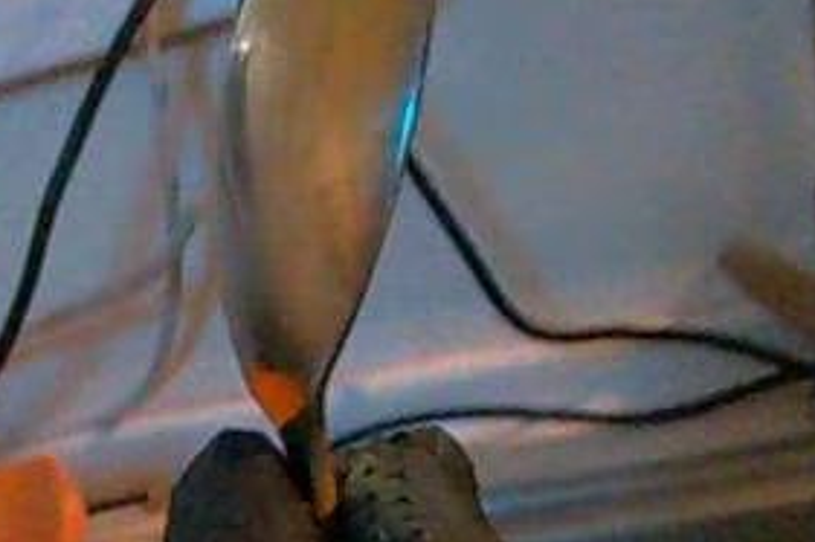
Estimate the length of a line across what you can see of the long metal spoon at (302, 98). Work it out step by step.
True size ≈ 1.8 cm
Edge pixels: (224, 85), (415, 117)
Apparent size = √((415 − 224)² + (117 − 85)²) = 194 px
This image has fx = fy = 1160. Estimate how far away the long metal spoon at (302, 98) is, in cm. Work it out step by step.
Distance from the camera = focal length × true size / apparent size = 1160 × 1.8 / 194 = 10.8 cm
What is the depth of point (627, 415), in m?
0.47
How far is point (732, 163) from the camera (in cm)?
44.9
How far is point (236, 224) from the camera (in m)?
0.11
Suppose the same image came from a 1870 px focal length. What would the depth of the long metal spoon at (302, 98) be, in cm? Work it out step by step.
Distance from the camera = focal length × true size / apparent size = 1870 × 1.8 / 194 = 17.4 cm
